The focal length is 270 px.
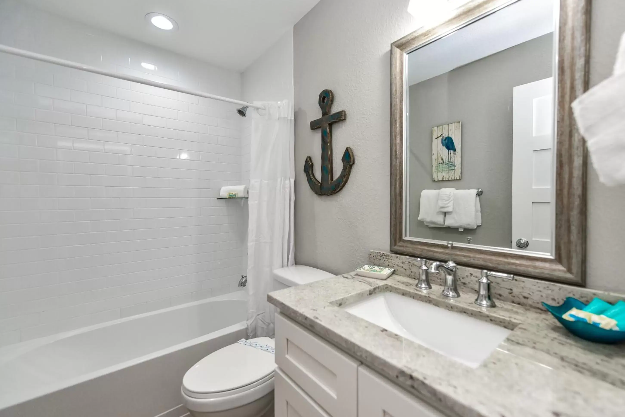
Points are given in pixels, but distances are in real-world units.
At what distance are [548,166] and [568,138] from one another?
90mm

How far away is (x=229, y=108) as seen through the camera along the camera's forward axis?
2.49 metres

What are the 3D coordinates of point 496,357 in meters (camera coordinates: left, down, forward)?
(-0.39, 0.32, 0.56)

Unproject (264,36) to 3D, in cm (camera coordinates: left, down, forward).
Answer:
(36, -131, 202)

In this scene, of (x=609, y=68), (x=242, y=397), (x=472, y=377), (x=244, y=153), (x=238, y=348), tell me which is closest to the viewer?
(x=472, y=377)

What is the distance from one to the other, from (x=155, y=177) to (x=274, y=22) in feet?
4.82

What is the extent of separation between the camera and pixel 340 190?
1517 millimetres

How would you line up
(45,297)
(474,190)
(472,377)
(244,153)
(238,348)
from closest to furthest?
(472,377)
(474,190)
(238,348)
(45,297)
(244,153)

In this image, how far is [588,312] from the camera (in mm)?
646

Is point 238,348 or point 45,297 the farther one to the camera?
point 45,297

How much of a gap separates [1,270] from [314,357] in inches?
82.6

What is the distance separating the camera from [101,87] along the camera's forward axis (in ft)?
6.29

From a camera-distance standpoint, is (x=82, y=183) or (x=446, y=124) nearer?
(x=446, y=124)

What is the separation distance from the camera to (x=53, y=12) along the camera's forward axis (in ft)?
5.79

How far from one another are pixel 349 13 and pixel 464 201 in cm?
119

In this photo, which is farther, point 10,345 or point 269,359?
point 10,345

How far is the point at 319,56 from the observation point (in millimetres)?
1677

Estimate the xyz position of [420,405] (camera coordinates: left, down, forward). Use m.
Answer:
(-0.21, 0.39, 0.53)

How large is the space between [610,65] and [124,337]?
9.25 ft

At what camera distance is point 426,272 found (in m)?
1.00

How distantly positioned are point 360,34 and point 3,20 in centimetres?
217

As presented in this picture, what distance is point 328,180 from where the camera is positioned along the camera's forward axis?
1.58 meters

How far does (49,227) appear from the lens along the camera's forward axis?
179 cm
